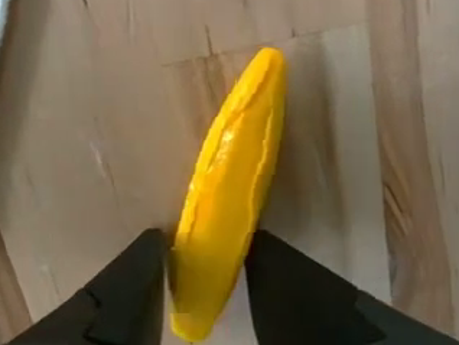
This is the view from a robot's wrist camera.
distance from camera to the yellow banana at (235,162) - 3.6 inches.
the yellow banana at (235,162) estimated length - 2.5 inches.
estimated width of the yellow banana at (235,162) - 0.6 inches.
